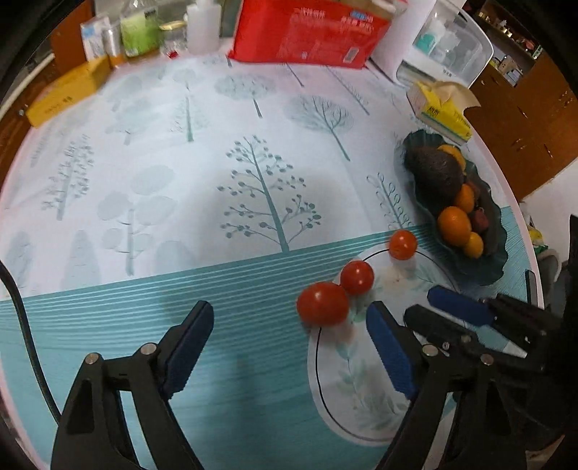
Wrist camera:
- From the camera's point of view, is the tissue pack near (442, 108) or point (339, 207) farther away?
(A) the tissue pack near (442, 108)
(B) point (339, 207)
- (A)
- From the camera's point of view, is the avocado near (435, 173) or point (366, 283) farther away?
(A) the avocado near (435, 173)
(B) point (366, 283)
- (A)
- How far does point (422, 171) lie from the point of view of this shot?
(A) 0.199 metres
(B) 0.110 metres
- (A)
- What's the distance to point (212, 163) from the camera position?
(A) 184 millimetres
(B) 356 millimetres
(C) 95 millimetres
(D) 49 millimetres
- (A)
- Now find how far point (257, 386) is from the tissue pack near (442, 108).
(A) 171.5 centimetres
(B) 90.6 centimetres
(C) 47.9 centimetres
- (C)
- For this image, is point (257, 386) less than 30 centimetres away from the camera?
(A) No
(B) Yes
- (B)
